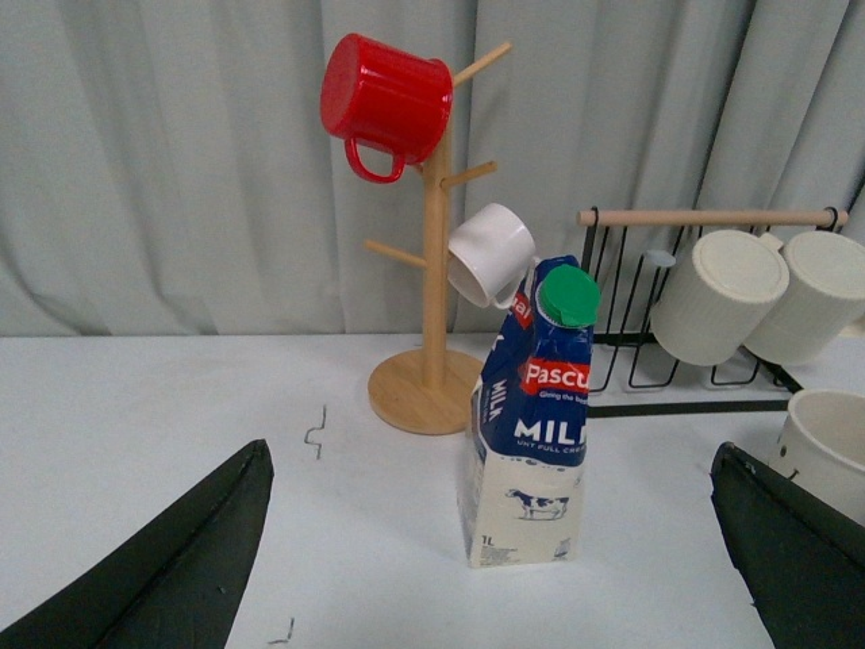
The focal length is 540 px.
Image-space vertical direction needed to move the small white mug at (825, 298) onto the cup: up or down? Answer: up
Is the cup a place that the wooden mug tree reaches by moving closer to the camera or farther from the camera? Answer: closer
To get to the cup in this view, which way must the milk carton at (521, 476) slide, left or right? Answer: left
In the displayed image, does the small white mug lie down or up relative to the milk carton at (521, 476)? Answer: up
